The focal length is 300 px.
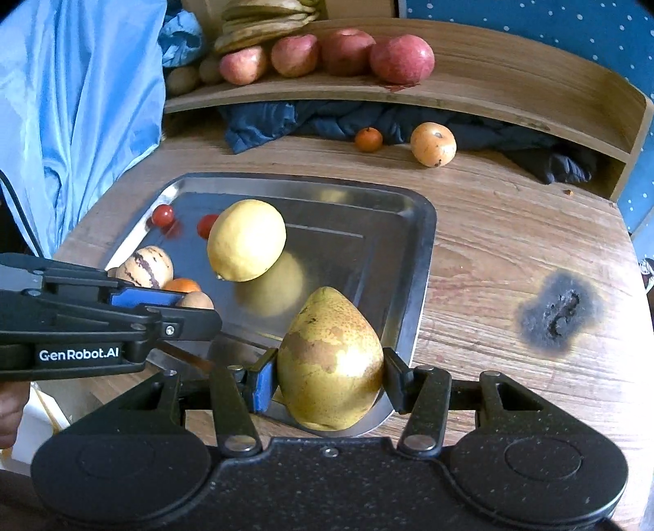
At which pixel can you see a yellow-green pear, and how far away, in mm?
(330,360), 113 mm

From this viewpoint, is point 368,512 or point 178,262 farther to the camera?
point 178,262

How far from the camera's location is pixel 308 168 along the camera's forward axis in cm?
31.4

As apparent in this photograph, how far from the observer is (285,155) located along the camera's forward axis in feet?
1.101

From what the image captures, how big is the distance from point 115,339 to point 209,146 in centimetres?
36.1

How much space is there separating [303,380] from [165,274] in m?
0.163

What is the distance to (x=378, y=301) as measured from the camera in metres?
0.208

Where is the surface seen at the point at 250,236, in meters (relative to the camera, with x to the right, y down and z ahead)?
(-0.053, -0.029, 0.198)

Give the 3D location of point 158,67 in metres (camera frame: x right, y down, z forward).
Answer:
(-0.266, -0.331, 0.330)

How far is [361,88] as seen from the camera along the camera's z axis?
281 mm

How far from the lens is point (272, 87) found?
0.320 metres

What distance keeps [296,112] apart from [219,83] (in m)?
0.169

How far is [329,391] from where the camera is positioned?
0.110 metres

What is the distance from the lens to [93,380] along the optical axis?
19.7 centimetres

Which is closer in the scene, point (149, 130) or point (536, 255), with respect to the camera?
point (536, 255)

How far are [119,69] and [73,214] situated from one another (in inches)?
9.26

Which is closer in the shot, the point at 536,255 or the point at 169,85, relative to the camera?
the point at 536,255

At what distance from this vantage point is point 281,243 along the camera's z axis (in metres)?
0.215
